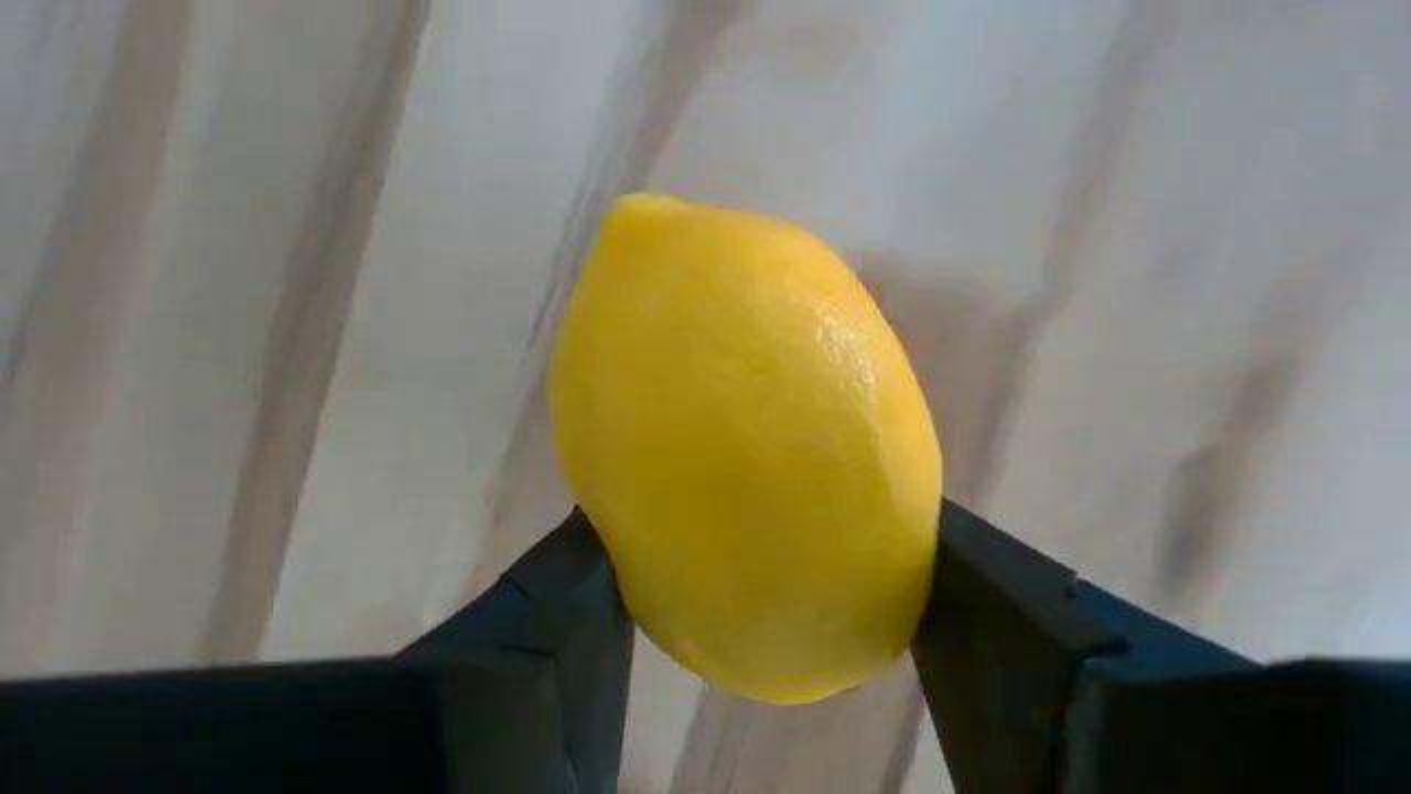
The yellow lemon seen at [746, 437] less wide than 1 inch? no
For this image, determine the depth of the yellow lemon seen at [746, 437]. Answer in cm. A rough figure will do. Close to 8 centimeters.
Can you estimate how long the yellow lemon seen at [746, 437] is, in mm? It comes to about 66 millimeters.
